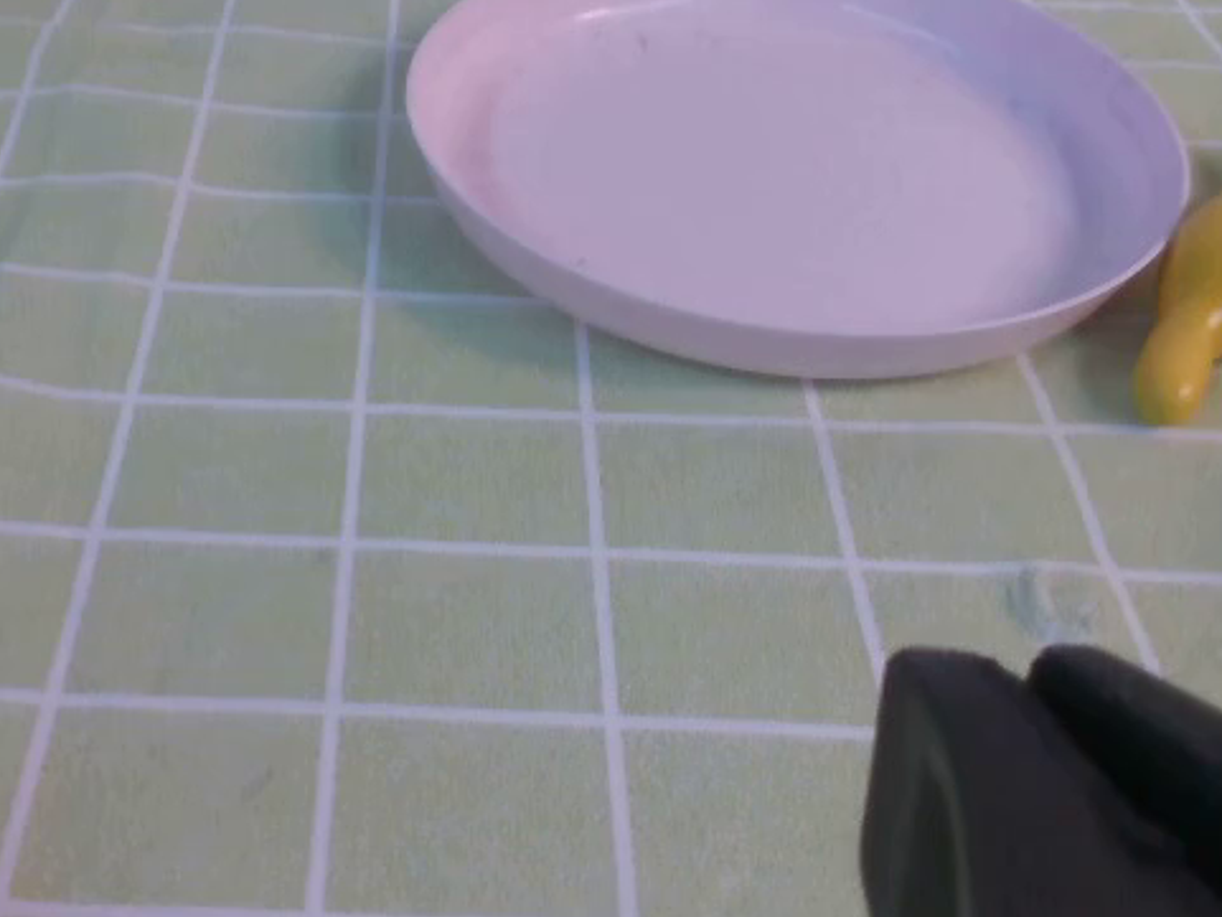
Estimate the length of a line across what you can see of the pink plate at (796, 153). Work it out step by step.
True size ~ 18.0 cm
Edge pixels: (407, 94), (1176, 222)
Size in pixels = sqrt((1176 - 407)**2 + (222 - 94)**2) = 780 px
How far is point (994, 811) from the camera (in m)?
0.087
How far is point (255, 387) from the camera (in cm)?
32.8
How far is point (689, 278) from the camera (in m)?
0.357
